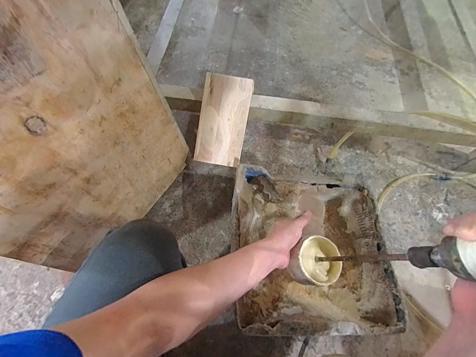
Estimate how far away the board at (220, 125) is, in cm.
66.4
